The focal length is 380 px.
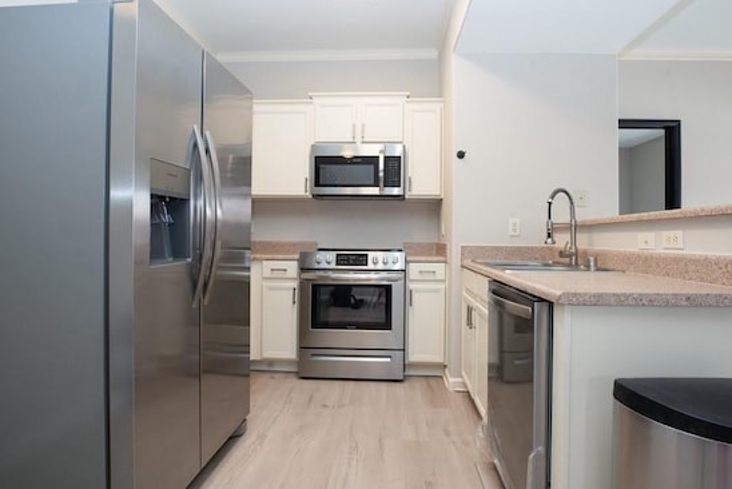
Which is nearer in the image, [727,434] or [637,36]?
[727,434]

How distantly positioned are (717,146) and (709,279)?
2504 millimetres

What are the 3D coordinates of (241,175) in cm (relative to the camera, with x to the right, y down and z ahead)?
(-61, -34, 188)

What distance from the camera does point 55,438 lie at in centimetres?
123

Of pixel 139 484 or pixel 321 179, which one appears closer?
pixel 139 484

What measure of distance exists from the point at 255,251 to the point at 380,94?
1759 millimetres

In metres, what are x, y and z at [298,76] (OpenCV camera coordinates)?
(-0.62, -1.55, 3.48)

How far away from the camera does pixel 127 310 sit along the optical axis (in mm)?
1188

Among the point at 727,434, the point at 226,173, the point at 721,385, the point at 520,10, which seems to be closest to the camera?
the point at 727,434

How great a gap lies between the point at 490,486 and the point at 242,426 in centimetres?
127

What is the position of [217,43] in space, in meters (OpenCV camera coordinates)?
(-1.31, -1.78, 3.33)

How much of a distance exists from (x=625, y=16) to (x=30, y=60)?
9.24ft

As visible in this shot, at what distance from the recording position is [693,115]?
2.92 meters

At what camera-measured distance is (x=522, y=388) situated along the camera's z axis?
49.7 inches

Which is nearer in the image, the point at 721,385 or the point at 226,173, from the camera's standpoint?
the point at 721,385

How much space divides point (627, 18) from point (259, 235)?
10.3 feet

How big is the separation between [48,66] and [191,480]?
1535 mm

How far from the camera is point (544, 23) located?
2.22 m

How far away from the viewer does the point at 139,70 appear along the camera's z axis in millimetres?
1172

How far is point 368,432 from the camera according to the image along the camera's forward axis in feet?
6.86

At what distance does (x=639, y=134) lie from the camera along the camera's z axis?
2980 mm

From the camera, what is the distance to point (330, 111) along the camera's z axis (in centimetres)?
309

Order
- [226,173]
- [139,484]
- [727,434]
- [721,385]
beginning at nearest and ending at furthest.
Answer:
[727,434] < [721,385] < [139,484] < [226,173]
